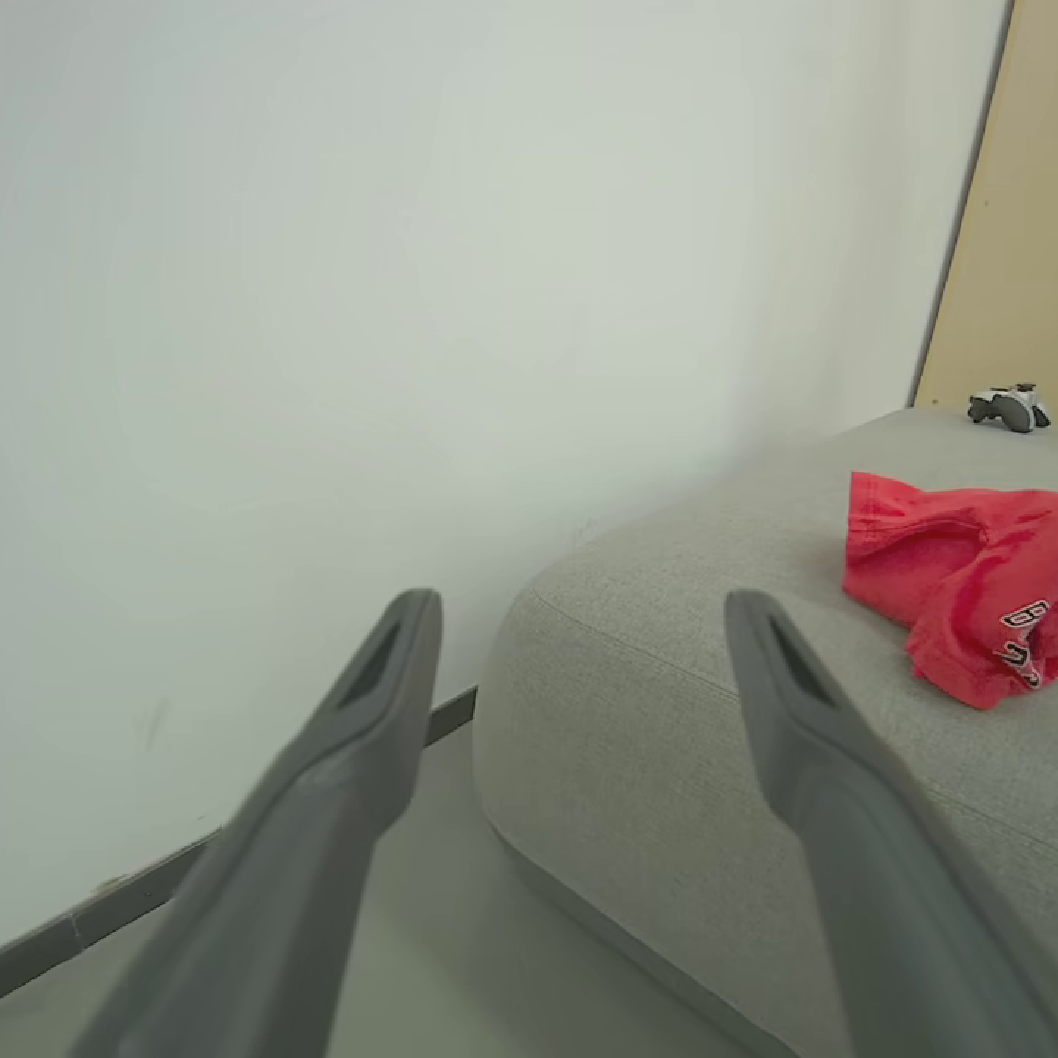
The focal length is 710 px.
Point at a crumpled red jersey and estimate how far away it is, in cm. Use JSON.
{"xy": [988, 579], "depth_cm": 42.9}
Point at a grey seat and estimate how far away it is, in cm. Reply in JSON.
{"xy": [657, 785], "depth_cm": 48.9}
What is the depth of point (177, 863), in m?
0.674
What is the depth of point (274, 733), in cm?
72.0
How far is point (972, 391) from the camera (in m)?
1.922
